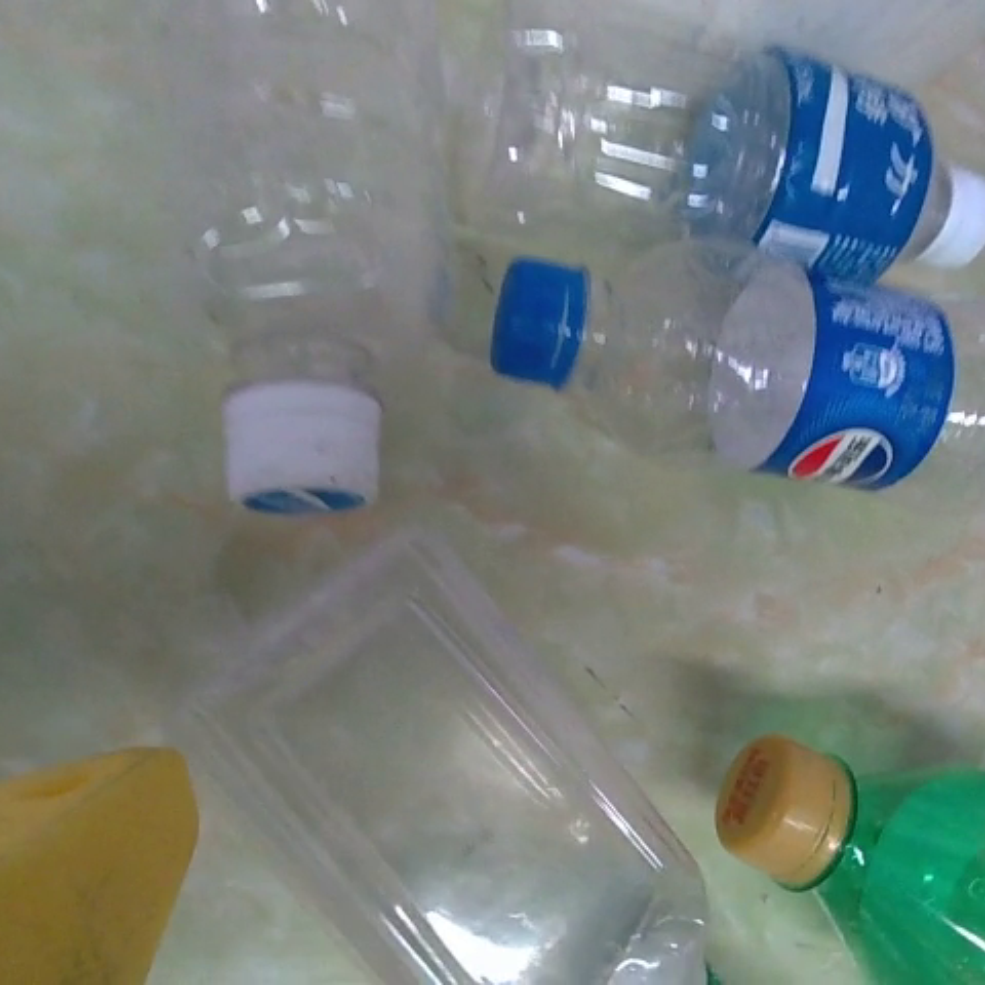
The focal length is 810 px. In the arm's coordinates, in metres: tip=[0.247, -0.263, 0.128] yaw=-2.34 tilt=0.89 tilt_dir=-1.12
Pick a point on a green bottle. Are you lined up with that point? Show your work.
Green bottle: at (903, 877)
Going straight down, the gripper lands at: (412, 743)
Gap right in the image ≈ 0.102 m
Gap up in the image ≈ -0.026 m
Image right, in the arm's axes = (cos(yaw), sin(yaw)) = (cos(-2.34), sin(-2.34)) = (-0.696, -0.718)
Image up, in the arm's axes = (-sin(yaw), cos(yaw)) = (0.718, -0.696)
Move = gap right · image right + gap up · image up = 0.102 · (-0.696, -0.718) + (-0.026) · (0.718, -0.696) = (-0.090, -0.055) m
New position = tip + move = (0.247, -0.263) + (-0.090, -0.055) = (0.157, -0.318) m
Length of the move = √((-0.090)² + (-0.055)²) = 0.105 m
Lined up (within 0.02 m)? 0.105 ≥ 0.02, so no
